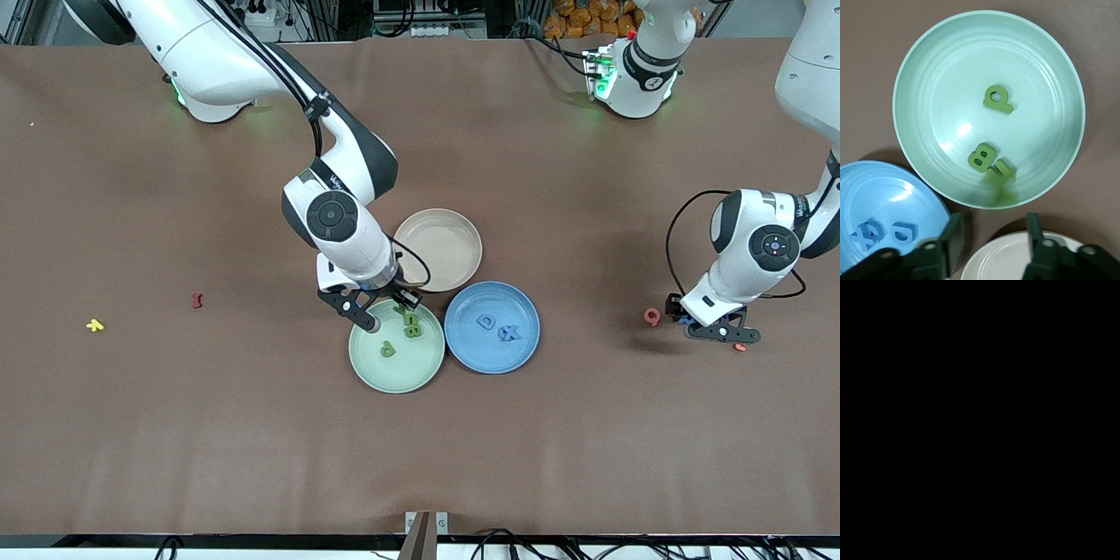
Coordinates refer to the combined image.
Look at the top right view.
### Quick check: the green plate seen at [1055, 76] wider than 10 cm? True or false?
true

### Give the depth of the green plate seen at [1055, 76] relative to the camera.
about 22.0 cm

